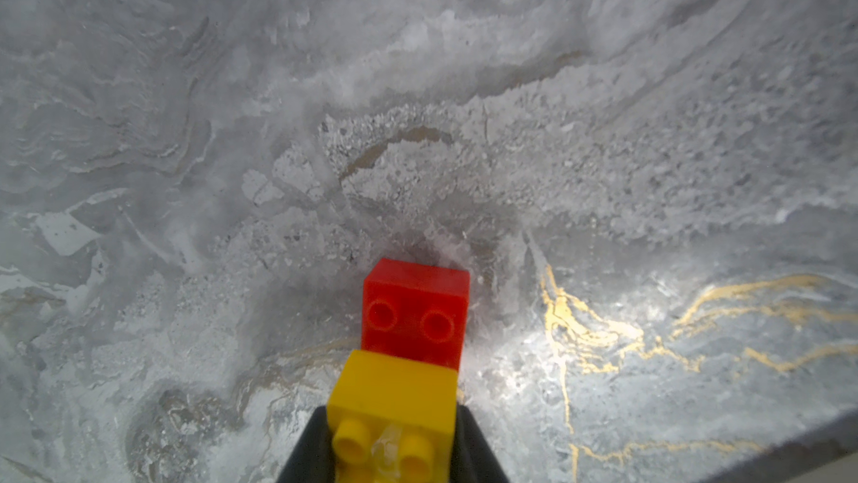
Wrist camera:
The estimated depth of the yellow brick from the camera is 0.08 m.
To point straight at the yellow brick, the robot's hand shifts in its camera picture up.
